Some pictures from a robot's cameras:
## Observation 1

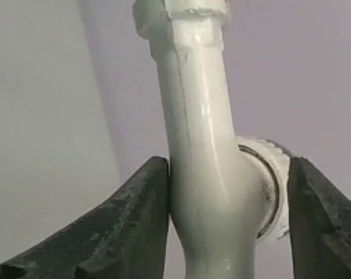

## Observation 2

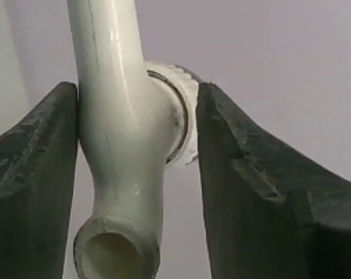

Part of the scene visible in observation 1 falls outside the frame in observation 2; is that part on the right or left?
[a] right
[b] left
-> [b]
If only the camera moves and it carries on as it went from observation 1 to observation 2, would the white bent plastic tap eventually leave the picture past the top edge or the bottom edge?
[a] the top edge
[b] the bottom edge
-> [a]
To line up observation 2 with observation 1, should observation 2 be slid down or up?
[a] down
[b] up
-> [a]
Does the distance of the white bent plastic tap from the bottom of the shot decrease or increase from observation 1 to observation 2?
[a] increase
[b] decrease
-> [a]
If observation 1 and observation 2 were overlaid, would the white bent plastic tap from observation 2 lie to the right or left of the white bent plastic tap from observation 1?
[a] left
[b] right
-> [a]
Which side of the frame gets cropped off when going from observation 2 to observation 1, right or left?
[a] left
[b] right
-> [b]
